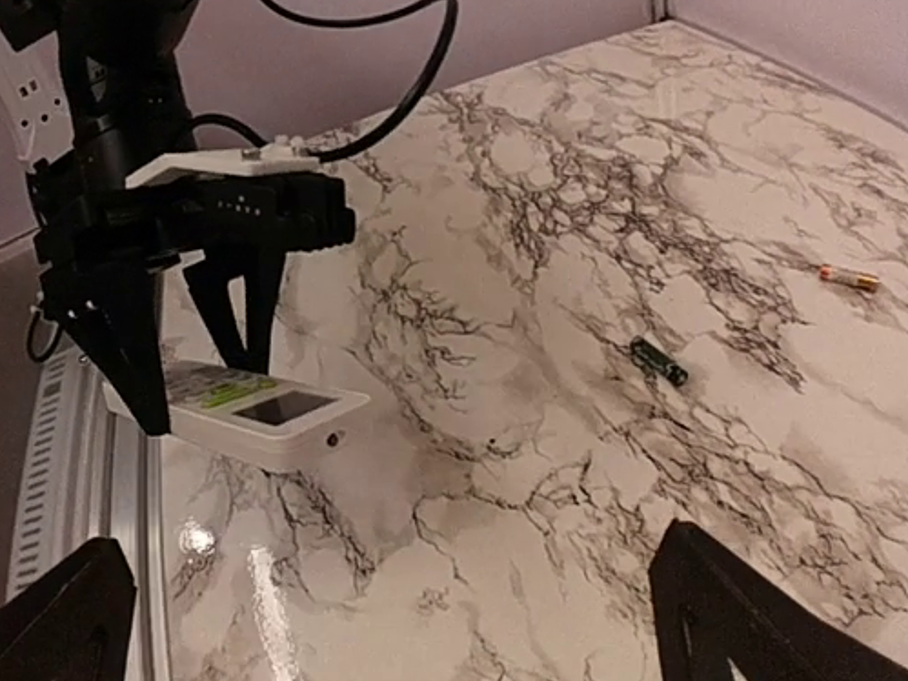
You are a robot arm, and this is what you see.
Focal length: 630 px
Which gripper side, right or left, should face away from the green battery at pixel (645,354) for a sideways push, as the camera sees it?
left
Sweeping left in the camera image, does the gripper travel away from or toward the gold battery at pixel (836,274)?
away from
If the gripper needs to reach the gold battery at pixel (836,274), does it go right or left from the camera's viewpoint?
right
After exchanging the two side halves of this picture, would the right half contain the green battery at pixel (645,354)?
no
